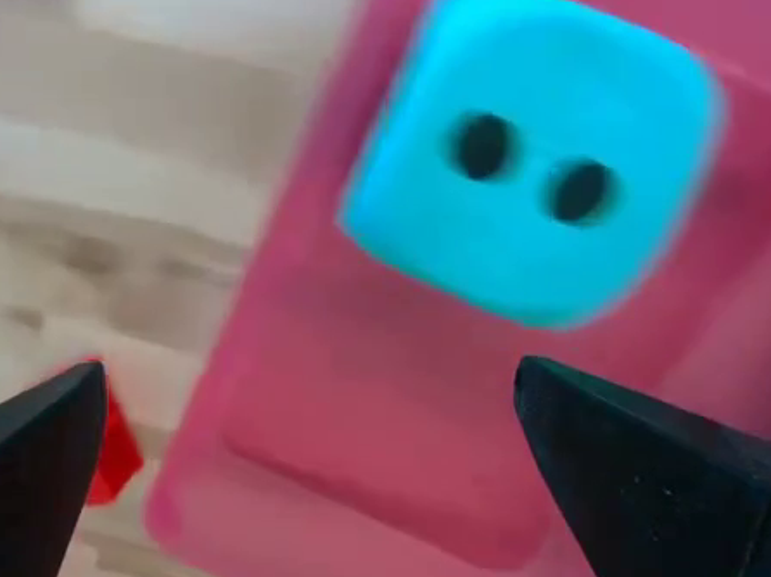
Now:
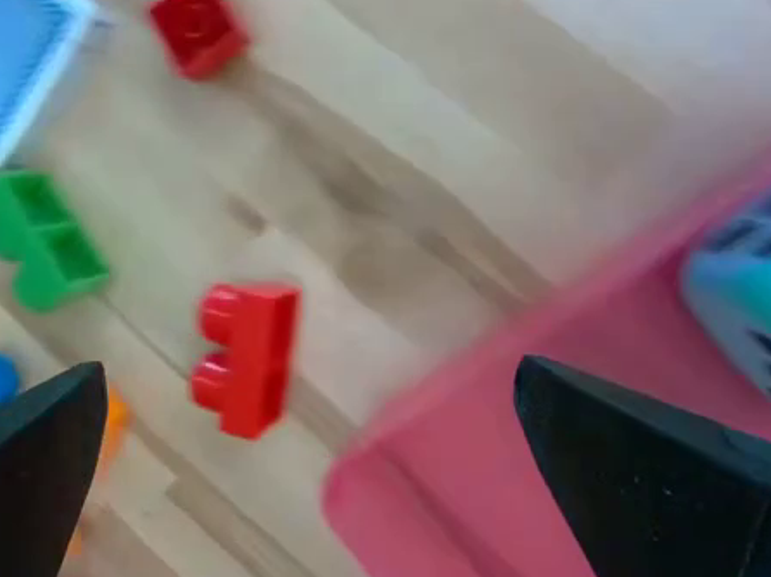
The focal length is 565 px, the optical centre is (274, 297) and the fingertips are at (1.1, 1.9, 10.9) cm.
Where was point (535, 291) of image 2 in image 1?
[245, 261]
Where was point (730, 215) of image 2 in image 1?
[356, 139]
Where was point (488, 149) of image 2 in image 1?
[159, 172]
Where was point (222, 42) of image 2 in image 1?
out of view
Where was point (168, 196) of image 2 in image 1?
out of view
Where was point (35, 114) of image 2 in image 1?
out of view
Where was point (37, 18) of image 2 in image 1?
out of view
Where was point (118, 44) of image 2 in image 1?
out of view
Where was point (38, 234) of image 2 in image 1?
out of view
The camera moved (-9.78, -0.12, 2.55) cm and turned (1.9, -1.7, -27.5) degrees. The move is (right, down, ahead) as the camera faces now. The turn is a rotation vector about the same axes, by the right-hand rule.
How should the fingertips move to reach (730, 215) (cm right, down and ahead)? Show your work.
Same point in image 1: (356, 139)
Lens distortion: small
Corrected for the turn = (356, 139) rotated by (-1.9, 1.7, 27.5) degrees = (431, 217)
Disparity in x = 431 - 730 = -299 px
Pixels from centre = 431 - 274 = 157 px
Depth = (focal length · move right - pixels from centre · move ahead) / disparity = (565 · (-9.78) - 157 · 2.55) / (-299) = (-5525.7 - 400.35) / (-299) = -5926.05 / (-299) = 19.8 cm
Right of the camera ≈ 16.2 cm
Down from the camera ≈ -2.9 cm
Offset = (right, down, depth) - fingertips = (16.2, -2.9, 19.8) - (1.1, 1.9, 10.9) = (15.1, -4.8, 8.9) cm
Would the fingertips close on that exact spot? no
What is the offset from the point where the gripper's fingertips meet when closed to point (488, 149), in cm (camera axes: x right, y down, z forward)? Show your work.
Same point in image 1: (159, 172)
Lens distortion: small
Corrected for the turn = (159, 172) rotated by (-1.9, 1.7, 27.5) degrees = (242, 157)
Disparity in x = 242 - 488 = -246 px
Pixels from centre = 242 - 274 = -32 px
Depth = (focal length · move right - pixels from centre · move ahead) / disparity = (565 · (-9.78) - (-32) · 2.55) / (-246) = (-5525.7 - (-81.6)) / (-246) = -5444.1 / (-246) = 22.1 cm
Right of the camera = (x - centre x) · depth / focal length = (488 - 274) · 22.1 / 565 = 8.4 cm
Down from the camera = (y - centre y) · depth / focal length = (149 - 297) · 22.1 / 565 = -5.8 cm
Offset = (right, down, depth) - fingertips = (8.4, -5.8, 22.1) - (1.1, 1.9, 10.9) = (7.3, -7.7, 11.2) cm
Would the fingertips close on that exact spot? no
